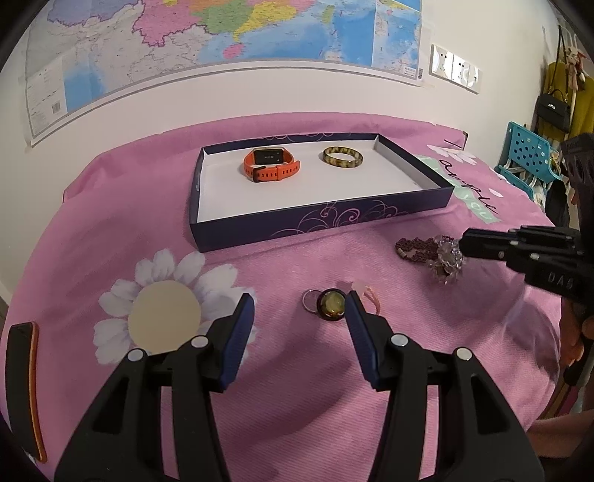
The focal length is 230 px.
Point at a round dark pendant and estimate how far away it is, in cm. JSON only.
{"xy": [330, 300], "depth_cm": 14.6}
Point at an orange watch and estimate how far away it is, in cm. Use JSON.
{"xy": [258, 169], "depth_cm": 26.0}
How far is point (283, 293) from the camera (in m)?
0.162
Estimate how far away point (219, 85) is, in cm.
32.2
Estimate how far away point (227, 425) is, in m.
0.091
